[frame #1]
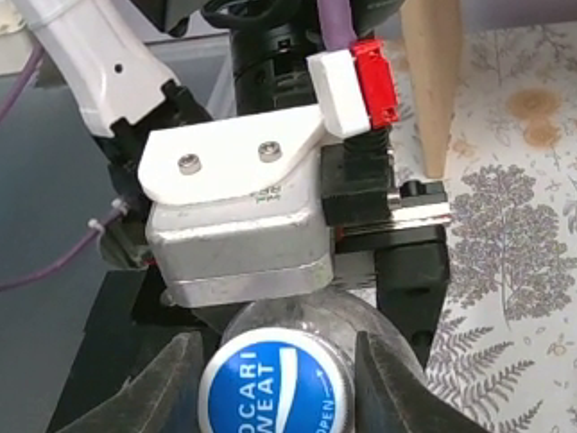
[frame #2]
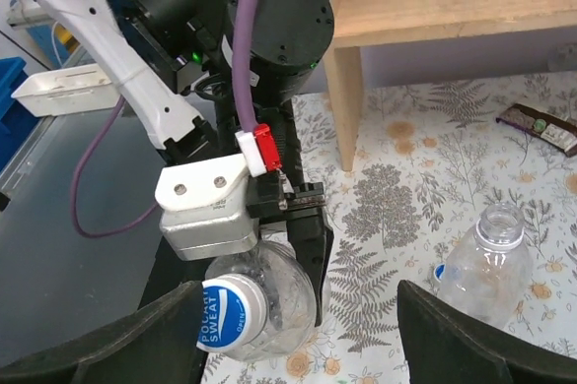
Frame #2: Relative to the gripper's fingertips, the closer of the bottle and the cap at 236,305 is the cap.
